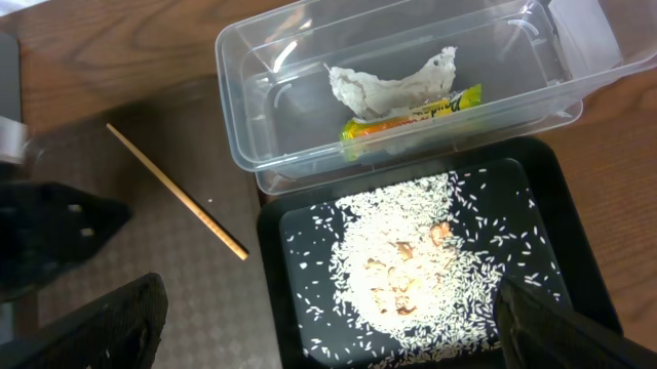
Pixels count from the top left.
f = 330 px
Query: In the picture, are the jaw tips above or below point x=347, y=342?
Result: above
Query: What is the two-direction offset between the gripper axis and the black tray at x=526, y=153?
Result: 7.3 inches to the right, 1.2 inches down
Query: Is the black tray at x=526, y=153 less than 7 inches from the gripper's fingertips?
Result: no
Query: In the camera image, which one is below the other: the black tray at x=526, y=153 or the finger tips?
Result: the finger tips
